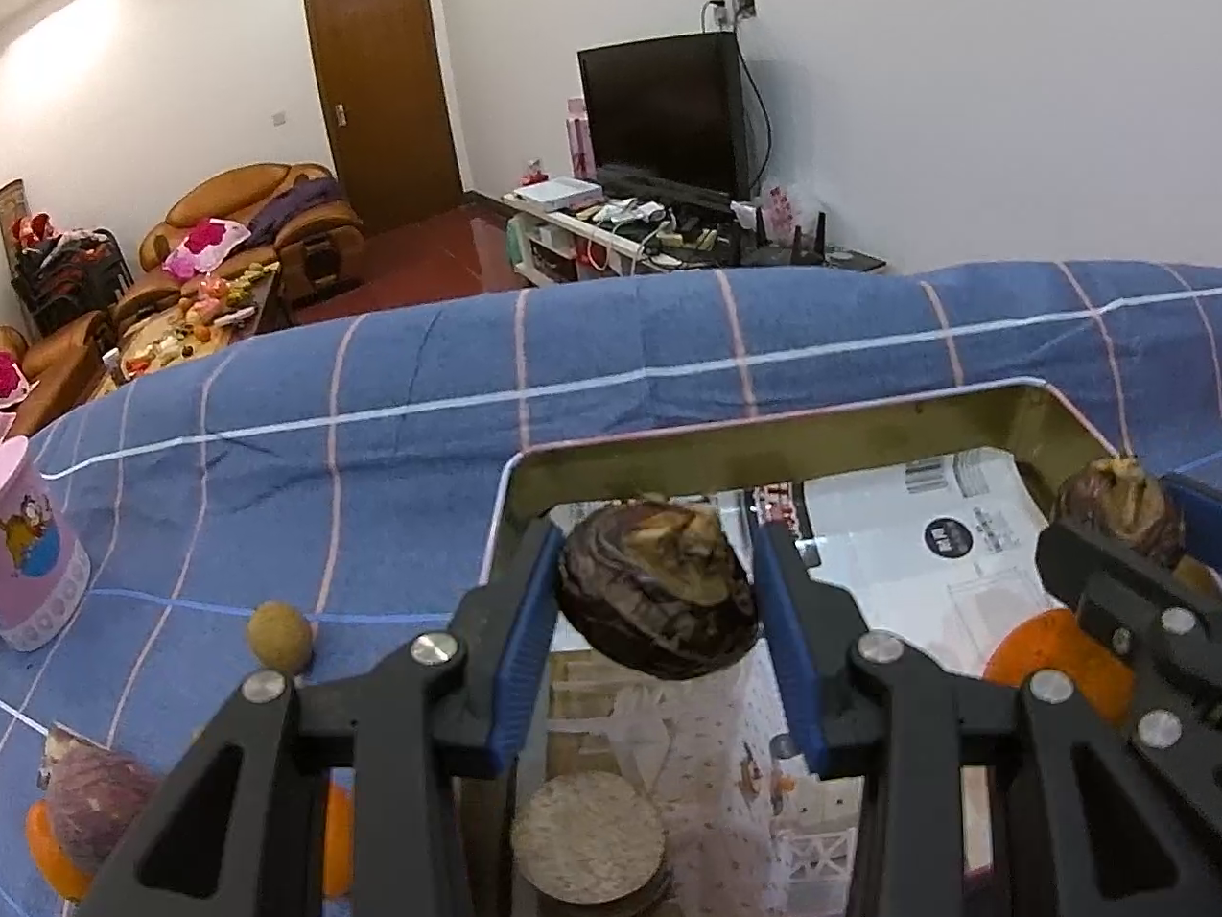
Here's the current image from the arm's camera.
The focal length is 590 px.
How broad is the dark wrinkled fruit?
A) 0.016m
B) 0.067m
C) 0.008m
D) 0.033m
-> D
